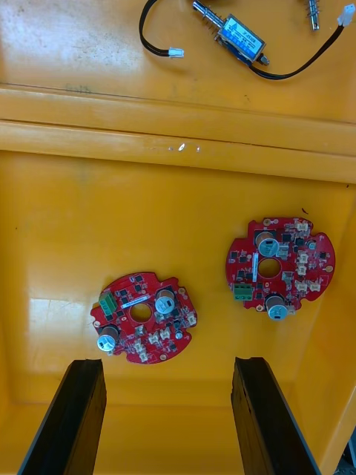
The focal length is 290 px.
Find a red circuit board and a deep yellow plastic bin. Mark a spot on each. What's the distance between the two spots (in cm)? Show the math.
Red circuit board: at (133, 337), depth ≈ 26.7 cm
Deep yellow plastic bin: at (93, 164), depth ≈ 22.1 cm
Gap across the image ≈ 15.0 cm
Depth gap = 26.7 − 22.1 = 4.6 cm
Distance = √(gap across the image² + depth gap²) = √(15.0² + 4.6²) = 15.7 cm
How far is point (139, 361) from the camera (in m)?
0.277
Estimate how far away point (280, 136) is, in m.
0.156
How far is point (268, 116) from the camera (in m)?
0.154
